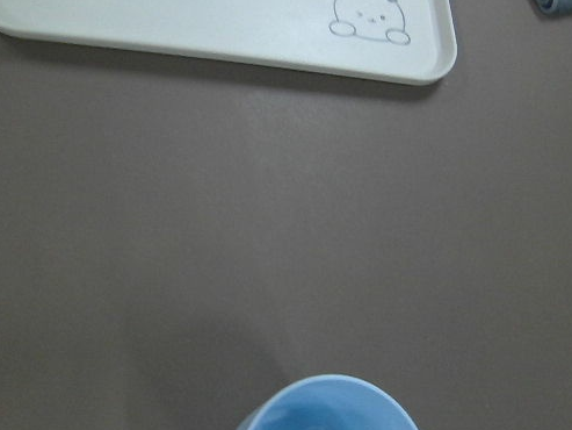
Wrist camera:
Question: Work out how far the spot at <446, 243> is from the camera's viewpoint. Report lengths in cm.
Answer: Around 33.1 cm.

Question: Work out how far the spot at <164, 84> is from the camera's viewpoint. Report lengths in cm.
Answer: Around 31.7 cm.

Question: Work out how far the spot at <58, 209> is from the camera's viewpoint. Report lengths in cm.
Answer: Around 27.7 cm.

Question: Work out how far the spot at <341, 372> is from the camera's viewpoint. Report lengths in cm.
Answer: Around 28.8 cm.

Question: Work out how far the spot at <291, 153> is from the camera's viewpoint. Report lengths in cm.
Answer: Around 32.4 cm.

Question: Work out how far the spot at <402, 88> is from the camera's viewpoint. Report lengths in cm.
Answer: Around 36.3 cm.

